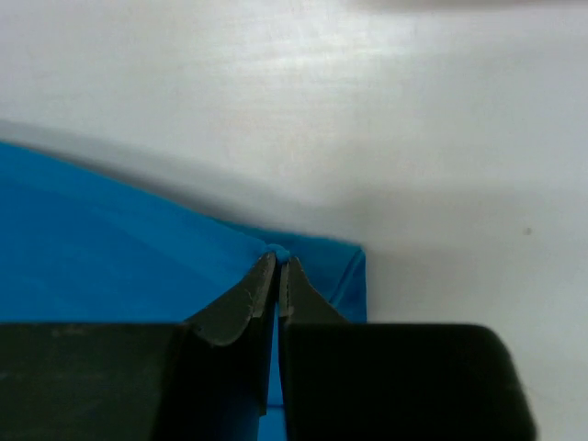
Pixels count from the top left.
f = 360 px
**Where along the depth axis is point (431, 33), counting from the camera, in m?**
approximately 0.183 m

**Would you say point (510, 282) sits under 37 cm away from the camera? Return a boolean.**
true

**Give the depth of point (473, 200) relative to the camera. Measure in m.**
approximately 0.198 m

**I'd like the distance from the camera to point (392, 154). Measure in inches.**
approximately 7.9 in

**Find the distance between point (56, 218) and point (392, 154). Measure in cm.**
approximately 21.0 cm

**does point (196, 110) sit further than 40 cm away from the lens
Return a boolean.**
false

